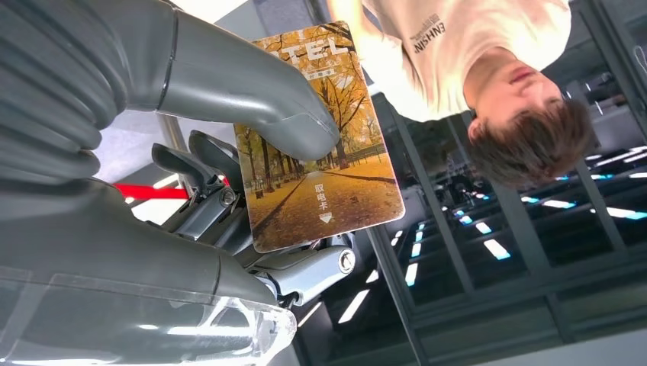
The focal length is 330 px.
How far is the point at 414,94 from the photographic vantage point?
2.596ft

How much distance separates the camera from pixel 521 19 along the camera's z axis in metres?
0.711

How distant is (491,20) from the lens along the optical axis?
711 millimetres

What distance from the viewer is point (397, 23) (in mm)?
789

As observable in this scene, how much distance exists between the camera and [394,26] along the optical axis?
795mm

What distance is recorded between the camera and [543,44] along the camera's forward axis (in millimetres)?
731

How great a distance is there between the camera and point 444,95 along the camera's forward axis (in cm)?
77.4
